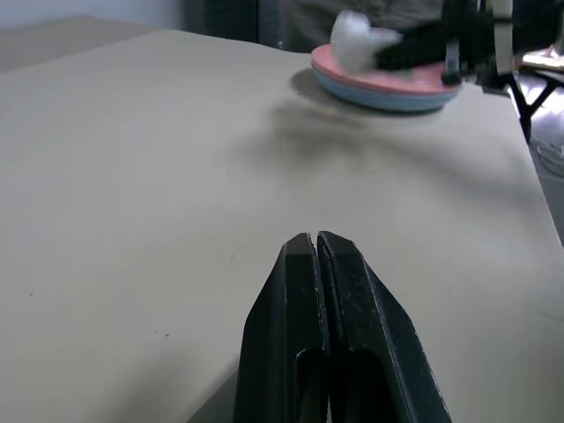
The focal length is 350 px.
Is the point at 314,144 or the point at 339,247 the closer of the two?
the point at 339,247

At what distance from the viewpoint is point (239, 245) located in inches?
8.27

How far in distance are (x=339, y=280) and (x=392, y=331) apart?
0.014 metres

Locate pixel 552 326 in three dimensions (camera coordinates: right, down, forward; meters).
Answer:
(0.144, 0.060, 0.182)

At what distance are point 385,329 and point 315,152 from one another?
0.845 feet

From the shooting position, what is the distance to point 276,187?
0.865 ft

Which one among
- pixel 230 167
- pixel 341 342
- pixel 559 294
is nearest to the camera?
pixel 341 342

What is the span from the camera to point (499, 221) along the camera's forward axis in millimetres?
250

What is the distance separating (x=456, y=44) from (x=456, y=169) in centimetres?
10.5

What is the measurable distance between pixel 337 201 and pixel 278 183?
1.87 inches

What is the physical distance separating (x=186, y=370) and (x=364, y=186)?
185mm

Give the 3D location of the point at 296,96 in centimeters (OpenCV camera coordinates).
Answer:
(1.7, -13.7, 40.8)

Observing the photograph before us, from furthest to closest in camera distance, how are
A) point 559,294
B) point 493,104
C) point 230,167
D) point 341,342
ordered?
point 493,104 → point 230,167 → point 559,294 → point 341,342

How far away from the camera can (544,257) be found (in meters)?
0.223

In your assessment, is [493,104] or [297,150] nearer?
[297,150]

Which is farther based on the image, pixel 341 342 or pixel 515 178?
pixel 515 178

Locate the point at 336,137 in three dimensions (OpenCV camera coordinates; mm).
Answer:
(52, -73, 333)

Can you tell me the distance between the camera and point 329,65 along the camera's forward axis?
396mm

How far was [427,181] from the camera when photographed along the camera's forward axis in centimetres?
28.4

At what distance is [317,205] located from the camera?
24.9 cm

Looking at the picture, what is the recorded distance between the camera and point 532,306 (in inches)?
7.55

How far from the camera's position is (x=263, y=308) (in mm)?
70

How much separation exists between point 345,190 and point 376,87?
155 mm
